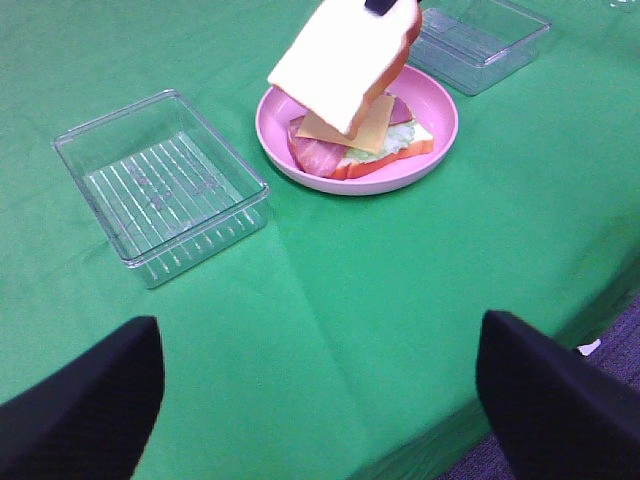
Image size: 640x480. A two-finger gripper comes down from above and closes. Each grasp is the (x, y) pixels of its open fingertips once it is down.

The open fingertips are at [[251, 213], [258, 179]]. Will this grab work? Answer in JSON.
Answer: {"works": false, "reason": "finger_hits_object"}

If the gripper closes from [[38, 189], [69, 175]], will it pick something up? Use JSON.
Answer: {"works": false, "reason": "finger_hits_object"}

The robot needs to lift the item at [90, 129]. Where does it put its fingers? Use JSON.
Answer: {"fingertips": [[194, 164], [239, 139]]}

